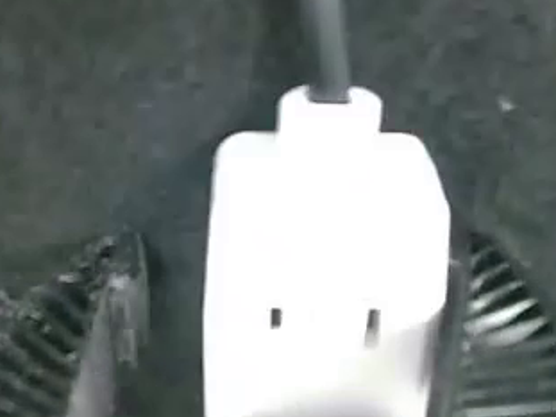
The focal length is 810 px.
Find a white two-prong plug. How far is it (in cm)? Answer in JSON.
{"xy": [328, 233], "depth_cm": 9.4}
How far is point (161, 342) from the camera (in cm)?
12.5
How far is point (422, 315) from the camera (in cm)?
9.7
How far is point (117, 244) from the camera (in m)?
0.115
